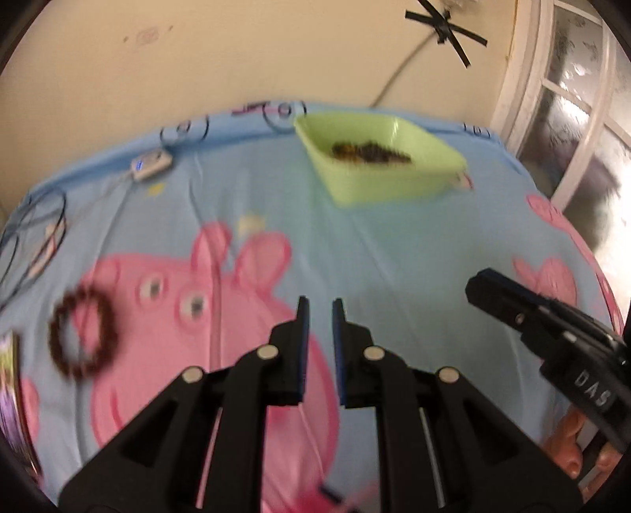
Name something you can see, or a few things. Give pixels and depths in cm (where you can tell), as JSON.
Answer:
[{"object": "green tub", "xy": [378, 185], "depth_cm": 21.0}, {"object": "dark beaded bracelet", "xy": [84, 332]}, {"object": "blue cartoon bedsheet", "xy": [394, 252], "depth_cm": 19.9}]

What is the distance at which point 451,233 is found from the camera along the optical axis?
0.727ft

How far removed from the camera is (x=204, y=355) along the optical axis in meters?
0.132

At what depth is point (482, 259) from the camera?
200 mm

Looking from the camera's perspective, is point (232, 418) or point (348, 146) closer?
point (232, 418)

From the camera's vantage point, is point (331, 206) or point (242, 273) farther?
point (331, 206)

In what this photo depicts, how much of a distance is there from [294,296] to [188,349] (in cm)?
8.2

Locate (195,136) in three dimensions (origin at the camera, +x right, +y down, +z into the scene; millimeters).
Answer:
(-182, -169, 299)

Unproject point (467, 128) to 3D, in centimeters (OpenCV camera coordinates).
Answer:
(33.4, -27.3, 42.0)

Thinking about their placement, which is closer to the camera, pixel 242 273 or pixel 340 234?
pixel 242 273

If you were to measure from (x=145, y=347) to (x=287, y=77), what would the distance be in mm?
395

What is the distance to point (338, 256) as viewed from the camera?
0.193m

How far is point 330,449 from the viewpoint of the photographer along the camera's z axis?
0.101 metres

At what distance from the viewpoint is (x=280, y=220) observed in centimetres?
21.6

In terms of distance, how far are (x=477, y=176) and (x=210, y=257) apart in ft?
1.281

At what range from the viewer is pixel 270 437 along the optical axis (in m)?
0.103

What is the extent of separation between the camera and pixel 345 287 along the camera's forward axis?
0.571 feet

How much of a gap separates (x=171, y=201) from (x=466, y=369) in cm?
31.5
